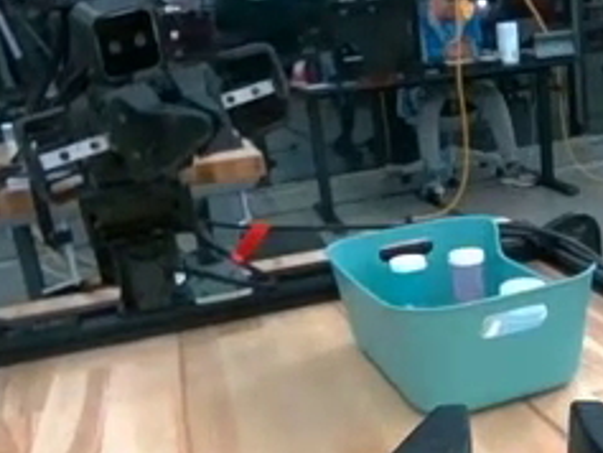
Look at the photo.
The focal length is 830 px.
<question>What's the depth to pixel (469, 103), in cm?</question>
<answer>About 466.9 centimeters.</answer>
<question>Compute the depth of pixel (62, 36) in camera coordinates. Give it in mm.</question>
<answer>About 606 millimeters.</answer>
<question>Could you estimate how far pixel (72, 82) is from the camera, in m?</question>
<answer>About 0.595 meters.</answer>
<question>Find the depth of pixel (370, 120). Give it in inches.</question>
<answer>About 192.9 inches.</answer>
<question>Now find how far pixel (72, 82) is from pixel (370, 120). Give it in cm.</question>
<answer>About 437.2 centimeters.</answer>
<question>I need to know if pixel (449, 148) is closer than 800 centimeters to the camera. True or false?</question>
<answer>True.</answer>
